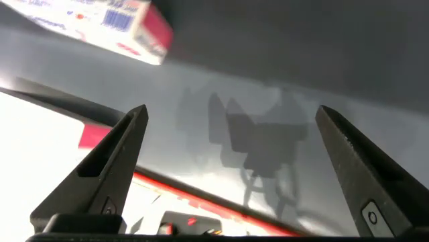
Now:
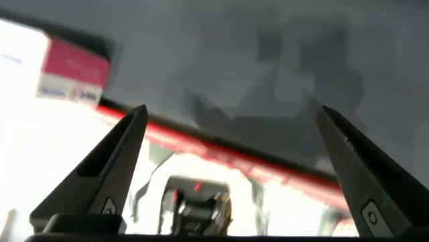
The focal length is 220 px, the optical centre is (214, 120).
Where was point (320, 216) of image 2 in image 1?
out of view
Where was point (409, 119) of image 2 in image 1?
[334, 178]
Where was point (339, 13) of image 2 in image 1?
[283, 103]
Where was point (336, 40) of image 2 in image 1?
[281, 121]
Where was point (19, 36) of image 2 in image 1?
[65, 122]
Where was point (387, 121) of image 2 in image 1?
[318, 179]
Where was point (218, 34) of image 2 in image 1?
[200, 113]
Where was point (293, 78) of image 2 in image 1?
[253, 146]
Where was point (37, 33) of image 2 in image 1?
[77, 121]
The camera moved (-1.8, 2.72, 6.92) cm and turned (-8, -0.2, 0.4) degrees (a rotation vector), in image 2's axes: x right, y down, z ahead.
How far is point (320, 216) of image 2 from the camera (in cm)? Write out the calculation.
In image 1: out of view, so can't triangulate
Estimated depth ≈ 17.6 cm
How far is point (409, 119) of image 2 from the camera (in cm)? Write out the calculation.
In image 1: (334, 178)
Lens distortion: small
Without the rotation = (334, 178) rotated by (8, 0.2, -0.4) degrees = (332, 145)
Shift in x = 332 - 409 = -77 px
Pixels from centre = 332 - 214 = 118 px
Depth = (focal length · move right - pixels from centre · move ahead) / shift = (220 · (-1.8) - 118 · 6.92) / (-77) = (-396 - 816.56) / (-77) = -1212.56 / (-77) = 15.7 cm
